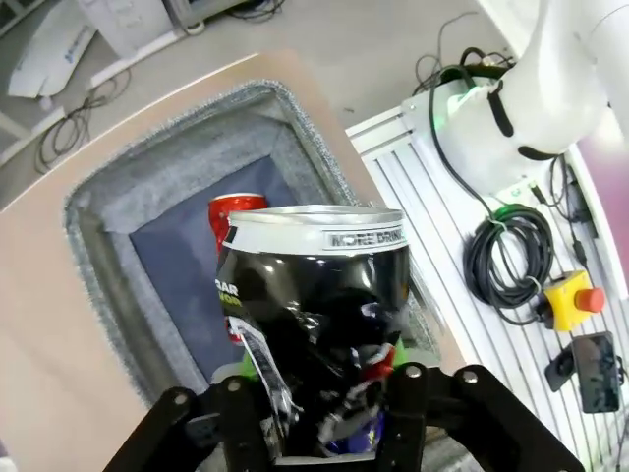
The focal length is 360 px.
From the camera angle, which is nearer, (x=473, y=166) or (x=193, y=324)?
(x=193, y=324)

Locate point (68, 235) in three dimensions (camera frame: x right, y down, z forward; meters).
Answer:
(-0.202, -0.005, 0.244)

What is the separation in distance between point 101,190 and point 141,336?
0.14 meters

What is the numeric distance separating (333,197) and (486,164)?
0.24 m

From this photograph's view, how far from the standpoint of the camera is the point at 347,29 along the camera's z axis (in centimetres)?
128.1

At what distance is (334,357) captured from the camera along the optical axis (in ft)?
0.33

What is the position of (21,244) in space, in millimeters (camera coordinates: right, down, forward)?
(-352, 4, 323)

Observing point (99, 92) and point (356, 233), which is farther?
point (99, 92)

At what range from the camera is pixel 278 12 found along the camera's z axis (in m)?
1.28

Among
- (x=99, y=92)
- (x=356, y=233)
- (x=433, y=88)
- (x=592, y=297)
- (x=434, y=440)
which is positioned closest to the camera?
(x=356, y=233)

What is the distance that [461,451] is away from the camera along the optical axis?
0.848ft

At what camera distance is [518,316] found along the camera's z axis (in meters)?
0.48

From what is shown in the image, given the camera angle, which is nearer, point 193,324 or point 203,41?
point 193,324

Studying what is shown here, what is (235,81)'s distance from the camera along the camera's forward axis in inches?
13.95

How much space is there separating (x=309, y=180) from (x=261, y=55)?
0.16 metres

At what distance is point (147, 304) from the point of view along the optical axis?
0.31m

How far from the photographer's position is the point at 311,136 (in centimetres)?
27.0

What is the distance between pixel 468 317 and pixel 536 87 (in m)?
0.33

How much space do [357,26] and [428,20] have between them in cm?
33.8

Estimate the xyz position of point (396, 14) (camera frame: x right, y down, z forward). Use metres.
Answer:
(0.355, -0.984, 1.300)

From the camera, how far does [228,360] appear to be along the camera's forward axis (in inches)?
12.55

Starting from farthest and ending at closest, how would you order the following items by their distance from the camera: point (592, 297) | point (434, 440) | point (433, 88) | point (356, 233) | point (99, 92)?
point (99, 92), point (433, 88), point (592, 297), point (434, 440), point (356, 233)

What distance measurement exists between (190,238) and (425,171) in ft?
1.13
